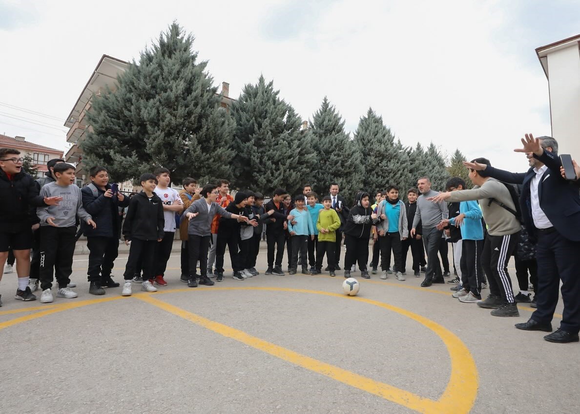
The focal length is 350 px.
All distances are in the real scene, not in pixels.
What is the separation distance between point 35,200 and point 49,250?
0.74 metres

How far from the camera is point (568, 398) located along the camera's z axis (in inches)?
95.7

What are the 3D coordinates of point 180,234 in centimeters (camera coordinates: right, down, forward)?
(-219, 56, 694)

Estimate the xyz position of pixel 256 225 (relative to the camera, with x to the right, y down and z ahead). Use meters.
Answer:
(-0.71, 0.38, 7.41)

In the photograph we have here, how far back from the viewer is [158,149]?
15562 mm

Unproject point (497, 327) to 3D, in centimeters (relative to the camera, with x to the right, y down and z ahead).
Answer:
(248, 144, 417)

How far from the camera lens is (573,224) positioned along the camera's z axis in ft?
11.9

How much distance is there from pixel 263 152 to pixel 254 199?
37.8 feet

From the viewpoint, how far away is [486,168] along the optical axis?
180 inches

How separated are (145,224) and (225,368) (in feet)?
12.1

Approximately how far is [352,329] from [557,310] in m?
3.45

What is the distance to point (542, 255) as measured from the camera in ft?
13.3

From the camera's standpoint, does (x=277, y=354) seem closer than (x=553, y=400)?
No

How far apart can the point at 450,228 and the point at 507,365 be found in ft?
13.5

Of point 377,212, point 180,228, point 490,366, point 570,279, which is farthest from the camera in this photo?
point 377,212

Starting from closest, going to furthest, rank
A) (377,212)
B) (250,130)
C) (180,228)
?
(180,228)
(377,212)
(250,130)

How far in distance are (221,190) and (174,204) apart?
116 centimetres

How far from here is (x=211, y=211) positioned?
6695 millimetres

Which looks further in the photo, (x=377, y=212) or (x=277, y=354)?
(x=377, y=212)

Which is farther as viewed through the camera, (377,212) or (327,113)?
(327,113)

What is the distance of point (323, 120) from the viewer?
77.3 feet

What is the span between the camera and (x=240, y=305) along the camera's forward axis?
4859mm

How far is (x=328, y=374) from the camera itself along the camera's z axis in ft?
8.90
